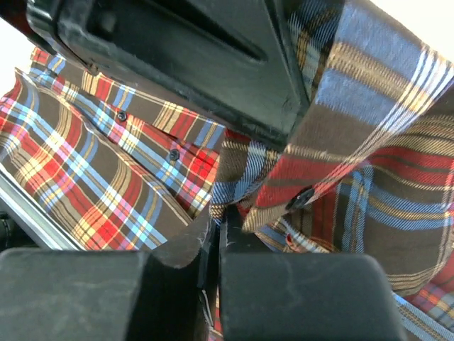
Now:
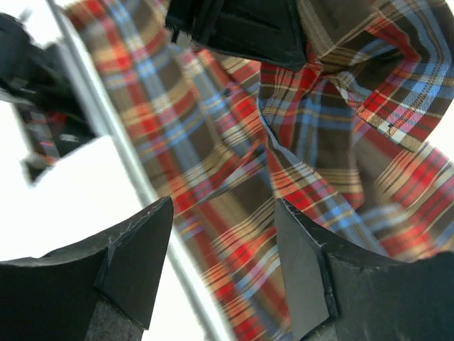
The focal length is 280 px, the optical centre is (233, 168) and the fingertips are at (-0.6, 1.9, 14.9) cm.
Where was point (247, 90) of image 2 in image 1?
[194, 144]
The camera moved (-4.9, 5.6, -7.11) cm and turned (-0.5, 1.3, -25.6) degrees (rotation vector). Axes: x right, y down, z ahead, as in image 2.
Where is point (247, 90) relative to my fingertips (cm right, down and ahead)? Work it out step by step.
Match in image 1: (194, 144)
Lens distortion: small
Corrected for the turn = (194, 144) rotated by (0.5, -1.3, 25.6) degrees = (202, 126)
Disparity in x = 202 − 247 = -45 px
Pixels from centre = 202 − 233 = -31 px
Depth = (focal length × move right − pixels from centre × move ahead) / disparity = (280 × (-4.9) − (-31) × (-7.11)) / (-45) = (-1372 − 220.41) / (-45) = -1592.41 / (-45) = 35.4 cm
Right of the camera = (x − centre x) × depth / focal length = (247 − 233) × 35.4 / 280 = 1.8 cm
Down from the camera = (y − centre y) × depth / focal length = (90 − 168) × 35.4 / 280 = -9.9 cm
From the fingertips = (right, down, depth) − fingertips = (1.8, -9.9, 35.4) − (-0.6, 1.9, 14.9) = (2.4, -11.8, 20.5) cm
If I closed now, would that point be between the fingertips? no
